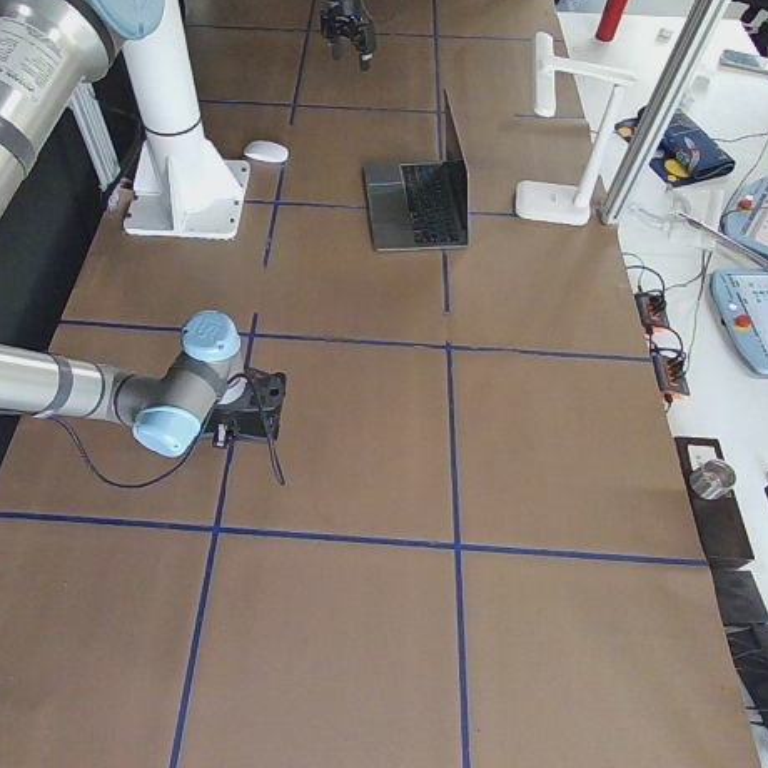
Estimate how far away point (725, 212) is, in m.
1.58
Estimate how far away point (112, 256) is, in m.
1.38
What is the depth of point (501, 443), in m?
1.12
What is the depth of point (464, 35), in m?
1.94
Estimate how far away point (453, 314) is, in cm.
128.4
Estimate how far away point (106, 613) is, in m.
0.95
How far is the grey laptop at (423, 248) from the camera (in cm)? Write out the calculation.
Actual span ≈ 20.5 cm
Edges: (378, 251), (468, 246)
Apparent span = √((468 − 378)² + (251 − 246)²) = 90 px
Focal length ≈ 620 px
Distance = focal length × actual span / apparent span = 620 × 20.5 / 90 = 141.2 cm
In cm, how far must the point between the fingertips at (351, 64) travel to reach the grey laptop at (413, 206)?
34.2
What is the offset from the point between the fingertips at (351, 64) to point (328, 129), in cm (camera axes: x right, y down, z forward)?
-5.4, 3.8, 28.7
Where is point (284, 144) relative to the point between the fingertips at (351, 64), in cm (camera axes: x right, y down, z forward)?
-16.6, 10.1, 22.1
